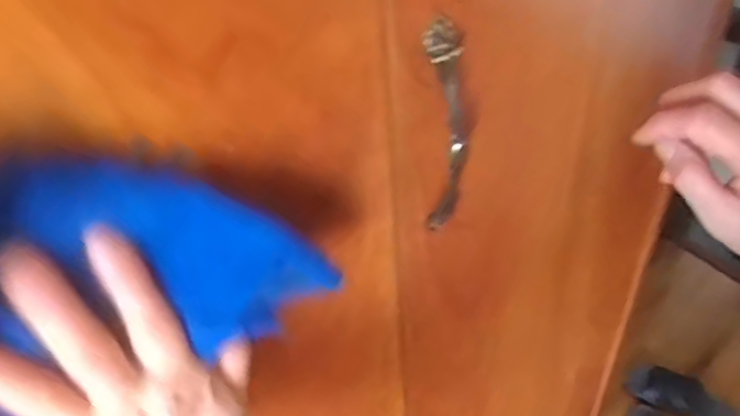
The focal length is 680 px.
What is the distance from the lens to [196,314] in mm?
307

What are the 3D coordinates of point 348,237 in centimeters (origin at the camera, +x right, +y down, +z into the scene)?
(-1.2, 1.7, 40.0)

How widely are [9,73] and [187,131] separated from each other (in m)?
0.07

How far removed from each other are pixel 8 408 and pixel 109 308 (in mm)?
52

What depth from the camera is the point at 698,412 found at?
1556 mm

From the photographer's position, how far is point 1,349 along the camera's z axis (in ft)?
0.90

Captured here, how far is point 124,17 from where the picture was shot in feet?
0.82

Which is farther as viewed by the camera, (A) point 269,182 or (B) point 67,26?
(A) point 269,182

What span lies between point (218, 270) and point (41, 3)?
123 mm

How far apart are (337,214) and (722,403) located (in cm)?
154.4

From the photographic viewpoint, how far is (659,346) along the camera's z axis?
5.432ft

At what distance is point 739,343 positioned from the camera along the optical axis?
1605 millimetres

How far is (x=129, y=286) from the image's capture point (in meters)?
0.29

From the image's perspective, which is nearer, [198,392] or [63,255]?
[63,255]

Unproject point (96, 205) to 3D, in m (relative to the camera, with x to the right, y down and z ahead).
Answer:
(-0.104, -0.001, 0.274)

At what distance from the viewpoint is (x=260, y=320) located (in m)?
0.33

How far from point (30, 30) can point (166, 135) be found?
65 mm

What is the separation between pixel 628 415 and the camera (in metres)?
1.52

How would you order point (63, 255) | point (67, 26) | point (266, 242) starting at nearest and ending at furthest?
point (67, 26) < point (63, 255) < point (266, 242)

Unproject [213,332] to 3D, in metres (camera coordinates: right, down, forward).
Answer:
(-0.069, 0.057, 0.316)

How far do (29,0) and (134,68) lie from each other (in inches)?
1.69

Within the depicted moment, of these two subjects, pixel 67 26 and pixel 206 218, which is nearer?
pixel 67 26

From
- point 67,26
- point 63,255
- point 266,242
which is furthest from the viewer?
point 266,242
